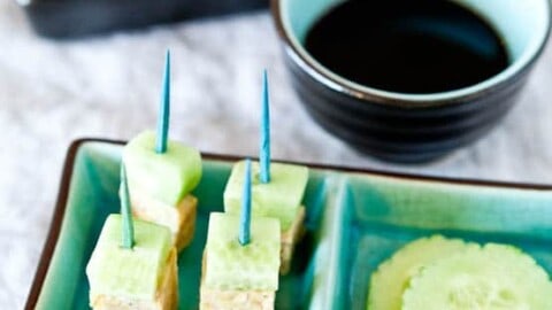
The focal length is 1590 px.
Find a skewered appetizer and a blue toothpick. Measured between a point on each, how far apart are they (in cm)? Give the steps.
Skewered appetizer: at (163, 185), depth ≈ 47.2 cm
Blue toothpick: at (265, 132), depth ≈ 46.0 cm
Offset in the image plane ≈ 3.4 cm
Depth offset = 47.2 − 46.0 = 1.2 cm
Straight-line distance = √(offset in the image plane² + depth offset²) = √(3.4² + 1.2²) = 3.6 cm
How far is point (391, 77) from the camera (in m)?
0.508
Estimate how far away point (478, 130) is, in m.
0.498
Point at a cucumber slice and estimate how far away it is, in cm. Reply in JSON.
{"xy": [269, 193], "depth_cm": 46.9}
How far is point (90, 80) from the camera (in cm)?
54.7
